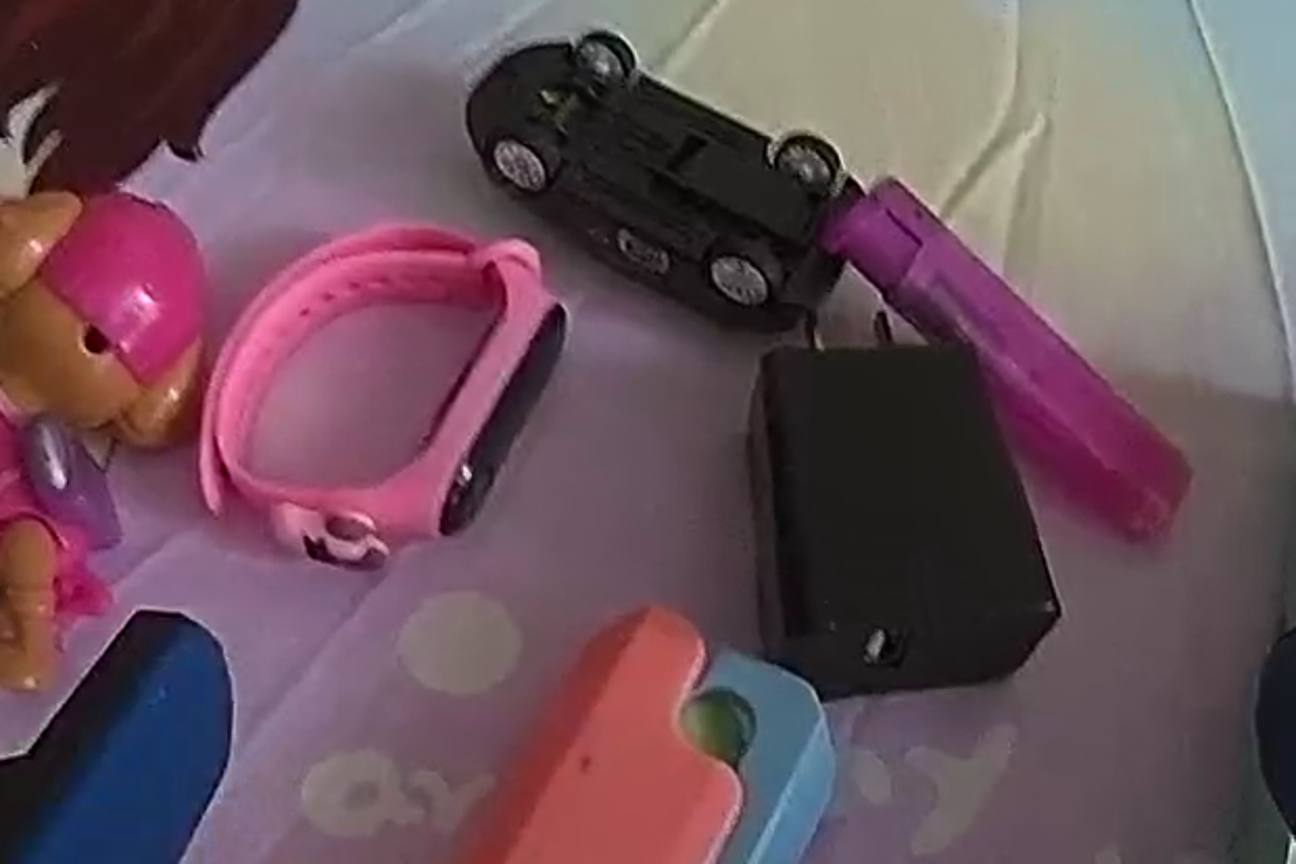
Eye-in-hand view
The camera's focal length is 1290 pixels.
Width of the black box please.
About 4.2 cm, judging by the image.
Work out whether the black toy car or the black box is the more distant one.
That's the black toy car.
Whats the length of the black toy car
About 7.5 cm, I think.
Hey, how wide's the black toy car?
Something like 3.4 cm.
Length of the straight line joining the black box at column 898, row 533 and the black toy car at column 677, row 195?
Best guess: 7.3 cm.
